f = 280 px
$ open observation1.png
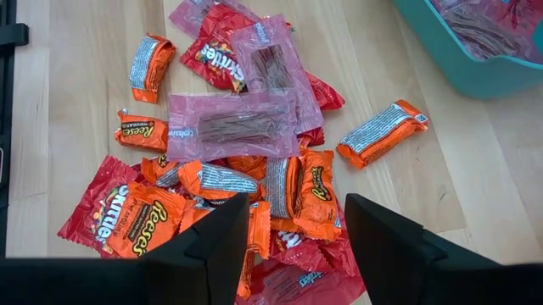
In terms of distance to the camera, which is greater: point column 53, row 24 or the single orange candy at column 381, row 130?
Point column 53, row 24
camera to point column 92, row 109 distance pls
286 mm
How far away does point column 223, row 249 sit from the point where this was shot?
68 mm
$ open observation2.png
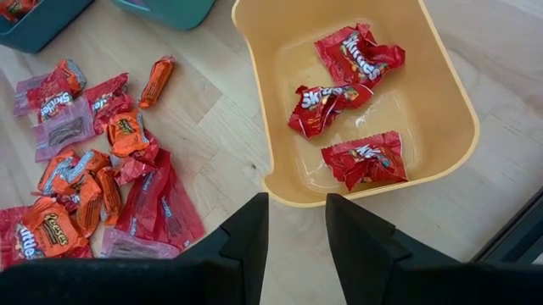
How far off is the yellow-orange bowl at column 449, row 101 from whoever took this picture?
184 mm
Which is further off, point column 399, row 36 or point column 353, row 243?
Point column 399, row 36
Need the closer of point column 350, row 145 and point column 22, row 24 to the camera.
Point column 350, row 145
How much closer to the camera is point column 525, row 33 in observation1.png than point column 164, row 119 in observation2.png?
105 mm
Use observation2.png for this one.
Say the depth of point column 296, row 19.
279 mm
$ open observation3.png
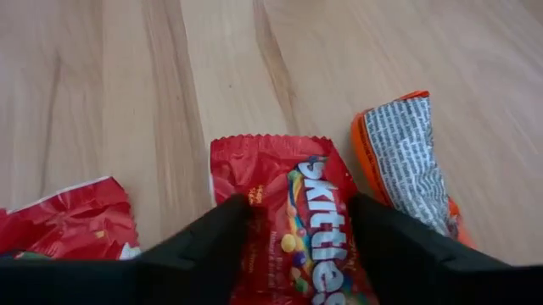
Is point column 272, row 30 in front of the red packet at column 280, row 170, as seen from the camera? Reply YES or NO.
NO
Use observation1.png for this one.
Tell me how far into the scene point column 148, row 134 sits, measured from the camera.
253 mm
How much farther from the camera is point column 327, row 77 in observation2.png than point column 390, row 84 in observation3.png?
157 mm
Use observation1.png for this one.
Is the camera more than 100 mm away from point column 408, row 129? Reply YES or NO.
YES
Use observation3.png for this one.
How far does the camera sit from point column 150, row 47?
138 mm
